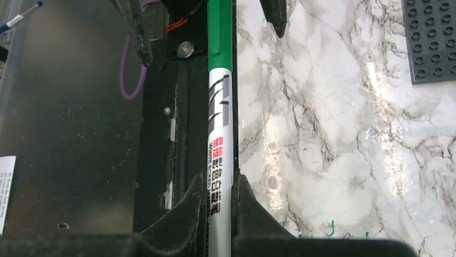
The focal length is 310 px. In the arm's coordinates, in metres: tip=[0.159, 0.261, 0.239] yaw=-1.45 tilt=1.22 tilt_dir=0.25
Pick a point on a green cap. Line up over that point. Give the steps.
Green cap: pixel (220, 6)
Where the gripper would land: (300, 217)
Error right in the image: about 0.011 m (as if seen from straight overhead; perspective puts the point's pixel left of the landing spot)
Error up in the image: about 0.073 m
Image right, in the arm's axes = (cos(yaw), sin(yaw)) = (cos(-1.45), sin(-1.45)) = (0.121, -0.993)
Image up, in the arm's axes = (-sin(yaw), cos(yaw)) = (0.993, 0.121)
Move = error right * image right + error up * image up = 0.011 * (0.121, -0.993) + 0.073 * (0.993, 0.121) = (0.074, -0.002) m
New position = tip + move = (0.159, 0.261) + (0.074, -0.002) = (0.233, 0.259) m
Distance to move = sqrt(0.074^2 + (-0.002)^2) = 0.074 m
Lined up before the move (within 0.02 m)? 0.074 >= 0.02, so no
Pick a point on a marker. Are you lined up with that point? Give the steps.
Marker: pixel (220, 142)
Where the gripper would land: (300, 217)
Error right in the image: about 0.011 m (as if seen from straight overhead; perspective puts the point's pixel left of the landing spot)
Error up in the image: about 0.009 m
Image right, in the arm's axes = (cos(yaw), sin(yaw)) = (cos(-1.45), sin(-1.45)) = (0.121, -0.993)
Image up, in the arm's axes = (-sin(yaw), cos(yaw)) = (0.993, 0.121)
Move = error right * image right + error up * image up = 0.011 * (0.121, -0.993) + 0.009 * (0.993, 0.121) = (0.010, -0.010) m
New position = tip + move = (0.159, 0.261) + (0.010, -0.010) = (0.169, 0.251) m
Distance to move = sqrt(0.010^2 + (-0.010)^2) = 0.014 m
Lined up (within 0.02 m)? 0.014 < 0.02, so yes
